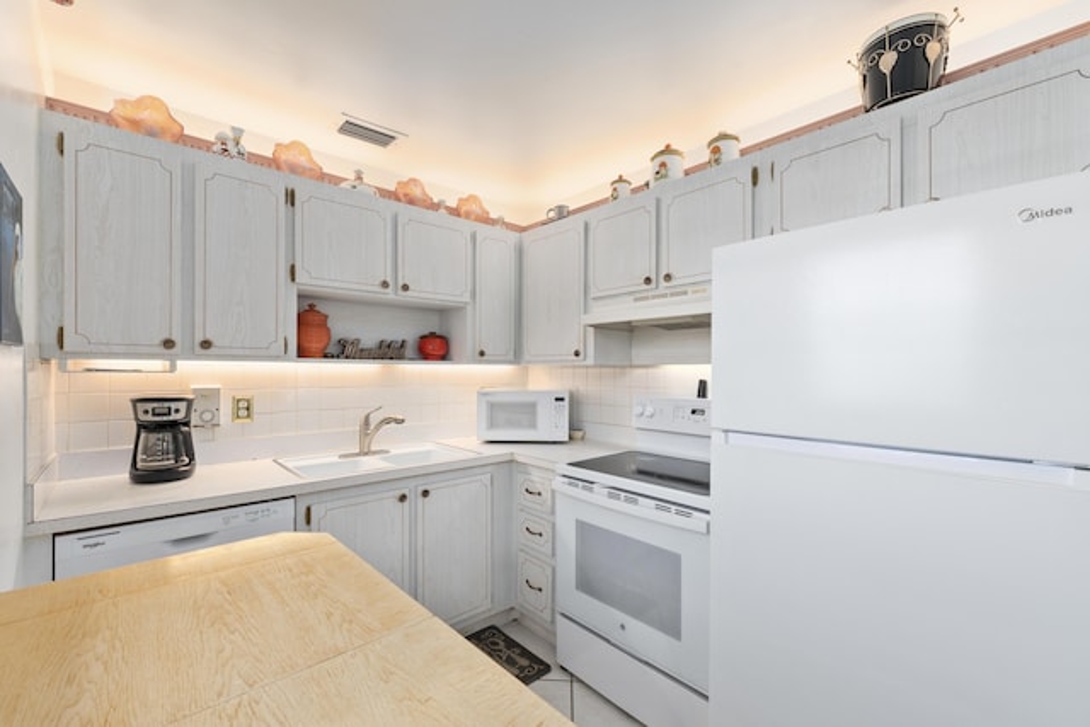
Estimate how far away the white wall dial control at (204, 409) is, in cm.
201.0
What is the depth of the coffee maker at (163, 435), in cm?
172.3
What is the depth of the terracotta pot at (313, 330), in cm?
221.9
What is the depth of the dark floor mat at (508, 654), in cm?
211.7
